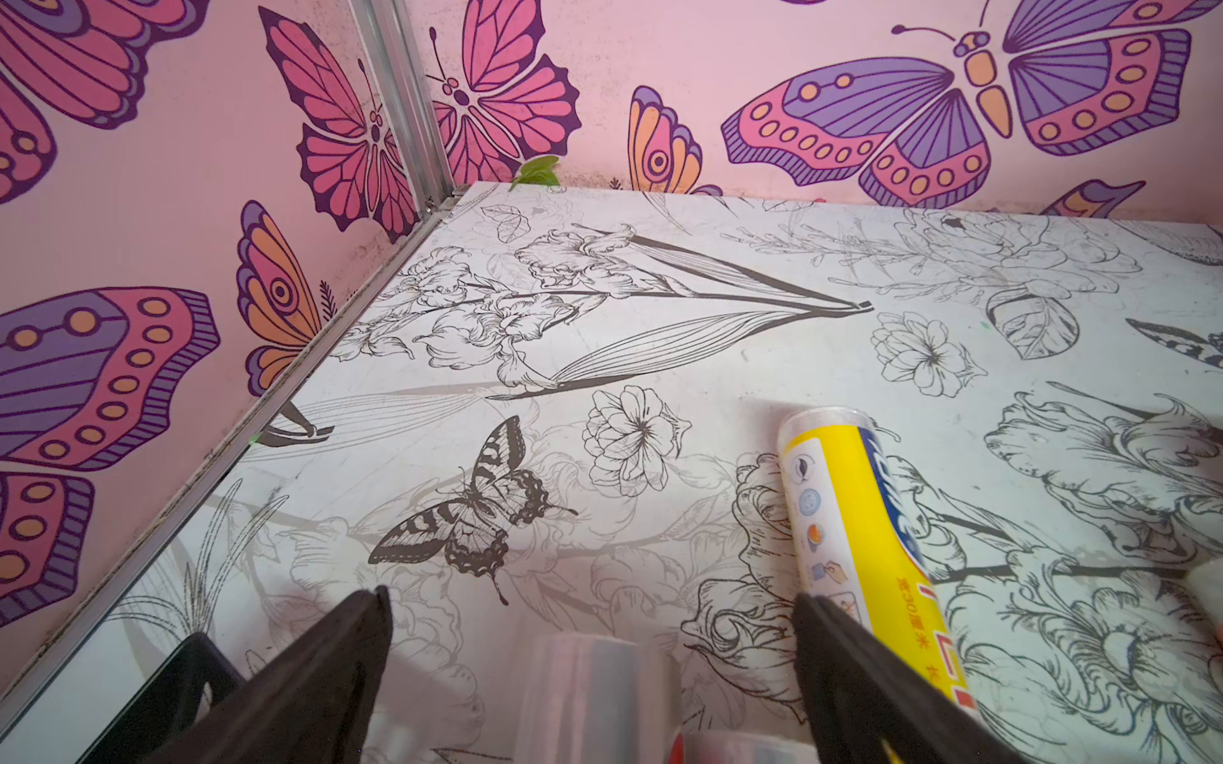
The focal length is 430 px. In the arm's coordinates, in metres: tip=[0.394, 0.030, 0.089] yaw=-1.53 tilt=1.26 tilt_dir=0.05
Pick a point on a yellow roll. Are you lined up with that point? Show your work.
Yellow roll: at (861, 530)
Going straight down, the gripper lands at: (601, 697)
Error right in the image ≈ 0.092 m
Error up in the image ≈ 0.037 m
Image right, in the arm's axes = (cos(yaw), sin(yaw)) = (cos(-1.53), sin(-1.53)) = (0.041, -0.999)
Image up, in the arm's axes = (-sin(yaw), cos(yaw)) = (0.999, 0.041)
Move = error right · image right + error up · image up = 0.092 · (0.041, -0.999) + 0.037 · (0.999, 0.041) = (0.041, -0.090) m
Goal = tip + move = (0.394, 0.030) + (0.041, -0.090) = (0.435, -0.060) m
Distance to move = √(0.041² + (-0.090)²) = 0.099 m
Lined up (within 0.02 m)? 0.099 ≥ 0.02, so no
